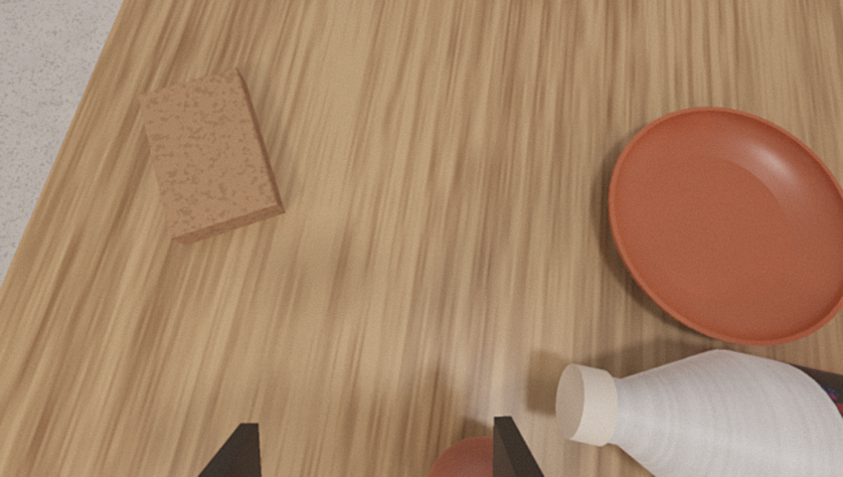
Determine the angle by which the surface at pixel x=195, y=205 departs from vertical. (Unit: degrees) 90°
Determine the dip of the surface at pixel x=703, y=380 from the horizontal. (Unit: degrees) 55°
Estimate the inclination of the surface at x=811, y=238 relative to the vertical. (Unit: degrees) 67°
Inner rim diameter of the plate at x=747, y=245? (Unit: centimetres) 13cm
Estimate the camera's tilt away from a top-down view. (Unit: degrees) 15°
